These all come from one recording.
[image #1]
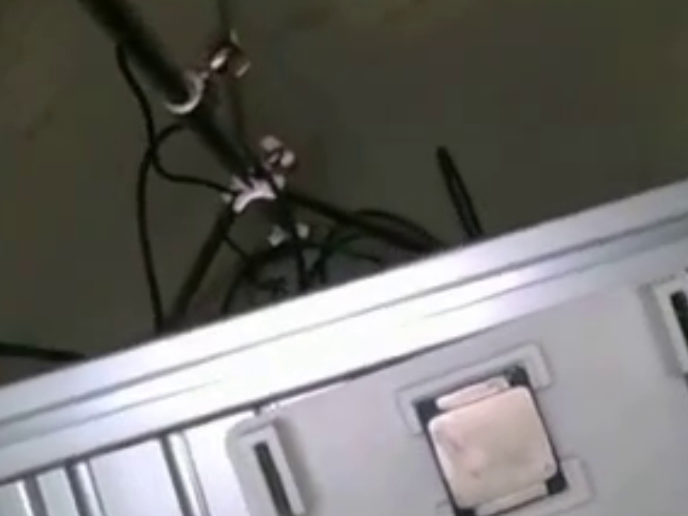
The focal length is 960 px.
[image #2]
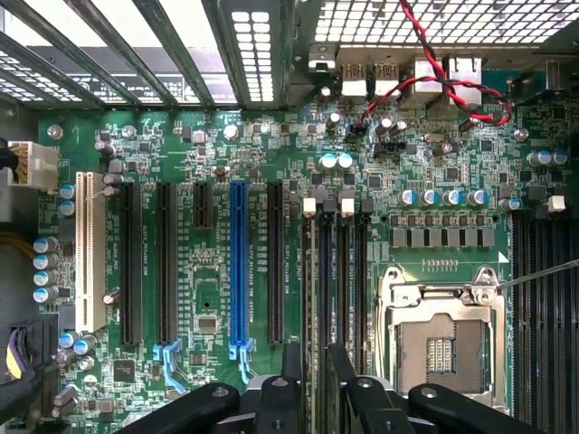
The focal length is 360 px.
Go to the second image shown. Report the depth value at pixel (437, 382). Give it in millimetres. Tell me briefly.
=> About 205 millimeters.
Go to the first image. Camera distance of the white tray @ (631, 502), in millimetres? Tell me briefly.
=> Close to 365 millimeters.
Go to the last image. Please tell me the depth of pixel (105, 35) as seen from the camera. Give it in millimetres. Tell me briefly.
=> 128 millimeters, roughly.
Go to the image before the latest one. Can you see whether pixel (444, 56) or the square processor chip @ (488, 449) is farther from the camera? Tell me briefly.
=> The farther one is pixel (444, 56).
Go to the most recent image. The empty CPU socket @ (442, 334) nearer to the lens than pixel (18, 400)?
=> no
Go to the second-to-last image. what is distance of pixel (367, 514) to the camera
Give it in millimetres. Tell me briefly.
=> 370 millimeters, roughly.
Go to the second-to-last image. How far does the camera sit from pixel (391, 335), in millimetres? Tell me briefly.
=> About 386 millimeters.
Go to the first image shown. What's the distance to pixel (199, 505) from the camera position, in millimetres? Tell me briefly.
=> Looks like 381 millimeters.
